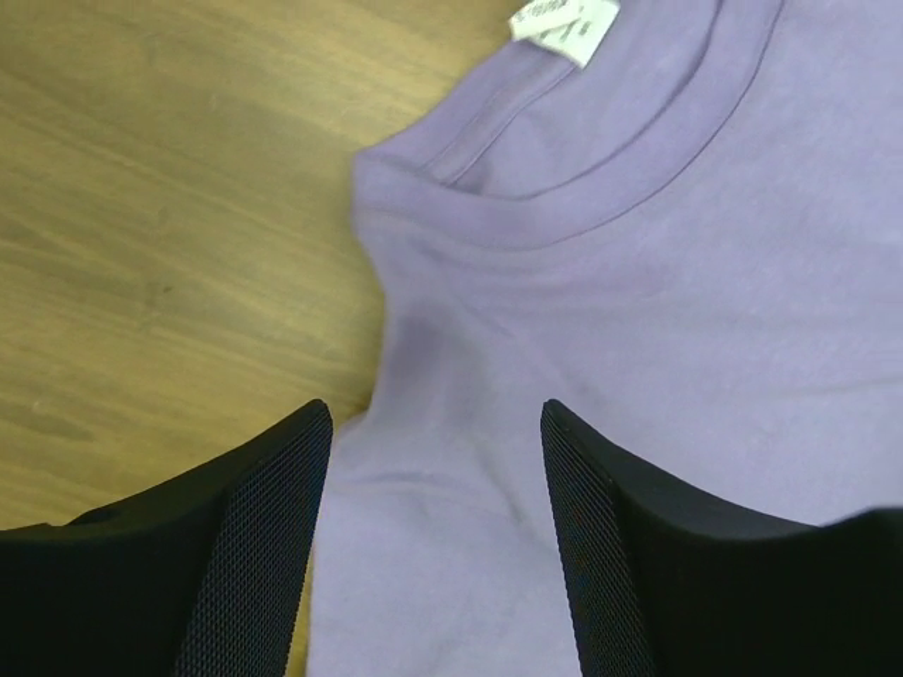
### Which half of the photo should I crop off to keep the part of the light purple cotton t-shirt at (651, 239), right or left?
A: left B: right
A: left

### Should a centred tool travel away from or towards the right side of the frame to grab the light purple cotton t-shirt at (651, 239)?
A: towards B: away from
A: towards

